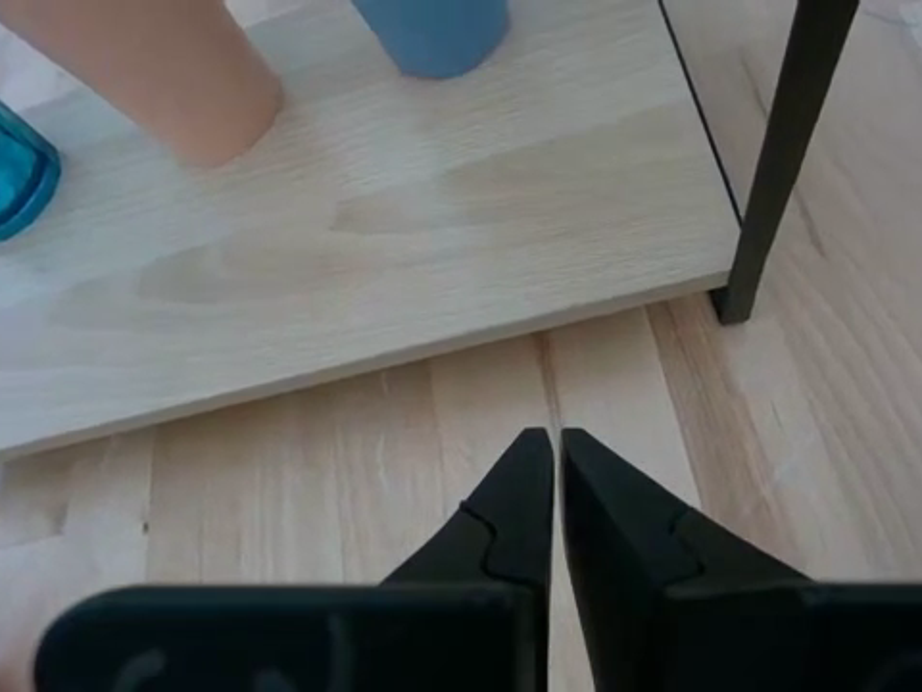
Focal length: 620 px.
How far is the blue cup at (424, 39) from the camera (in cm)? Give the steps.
Real size ~ 5.0 cm
Edges: (379, 39), (502, 39)
Apparent size = 502 - 379 = 123 px
Depth = focal length * real size / apparent size = 620 * 5.0 / 123 = 25.2 cm
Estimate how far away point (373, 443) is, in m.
0.270
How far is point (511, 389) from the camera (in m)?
0.263
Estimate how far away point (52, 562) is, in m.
0.289
